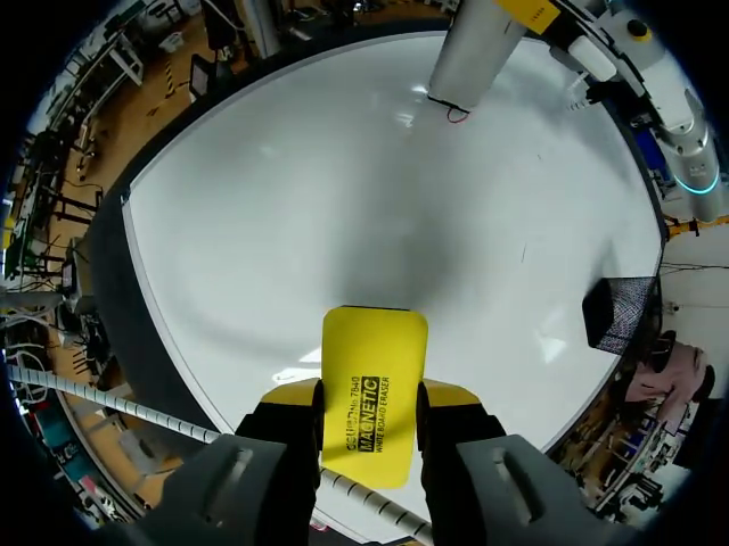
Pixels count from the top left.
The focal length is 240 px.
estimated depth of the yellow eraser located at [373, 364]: 10.5 cm
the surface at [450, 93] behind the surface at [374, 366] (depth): 6.9 cm
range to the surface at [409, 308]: 18.7 cm
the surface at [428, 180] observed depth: 19.1 cm
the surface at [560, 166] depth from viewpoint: 20.4 cm
